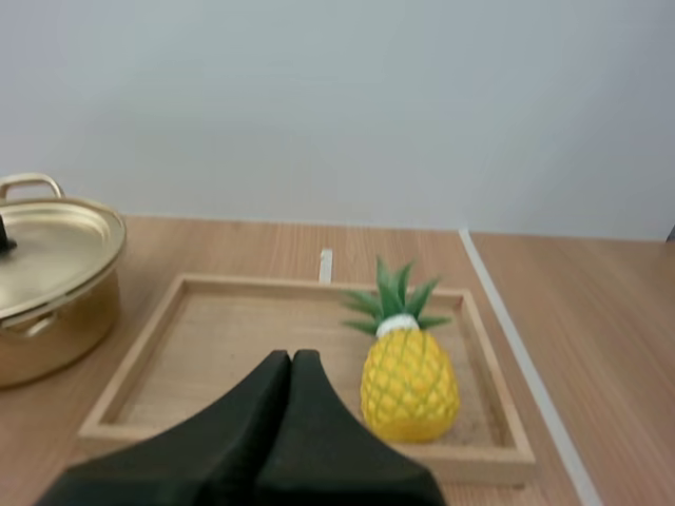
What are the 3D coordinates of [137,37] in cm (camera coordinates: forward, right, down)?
(39.1, -19.5, -21.1)

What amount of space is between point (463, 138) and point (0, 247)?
417mm

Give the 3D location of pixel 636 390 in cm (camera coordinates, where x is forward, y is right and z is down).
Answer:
(30.5, 22.2, 10.1)

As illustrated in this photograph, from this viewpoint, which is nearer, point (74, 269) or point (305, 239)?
point (74, 269)

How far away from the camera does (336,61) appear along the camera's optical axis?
0.399 meters

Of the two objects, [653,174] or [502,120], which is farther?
[653,174]

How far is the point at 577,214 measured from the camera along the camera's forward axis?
484mm

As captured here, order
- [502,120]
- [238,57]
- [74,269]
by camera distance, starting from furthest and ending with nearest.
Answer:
[502,120]
[238,57]
[74,269]

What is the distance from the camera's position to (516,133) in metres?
0.434

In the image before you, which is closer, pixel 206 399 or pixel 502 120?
pixel 206 399

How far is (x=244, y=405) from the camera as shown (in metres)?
0.079

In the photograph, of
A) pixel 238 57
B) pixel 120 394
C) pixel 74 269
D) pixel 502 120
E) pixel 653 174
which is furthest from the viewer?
pixel 653 174

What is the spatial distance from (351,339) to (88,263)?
20.1cm

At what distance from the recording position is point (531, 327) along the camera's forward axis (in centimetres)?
35.9

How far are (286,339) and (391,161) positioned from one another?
0.238m

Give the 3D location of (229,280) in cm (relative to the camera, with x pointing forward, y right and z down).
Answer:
(35.8, -9.7, 2.2)

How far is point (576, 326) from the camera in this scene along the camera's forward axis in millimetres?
362

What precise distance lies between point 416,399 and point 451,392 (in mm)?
22

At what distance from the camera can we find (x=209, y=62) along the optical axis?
1.319 ft

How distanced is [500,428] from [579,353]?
123mm

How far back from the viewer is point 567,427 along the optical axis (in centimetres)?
27.5

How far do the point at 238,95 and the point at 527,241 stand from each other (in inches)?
14.33

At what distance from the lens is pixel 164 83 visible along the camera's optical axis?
0.415 metres
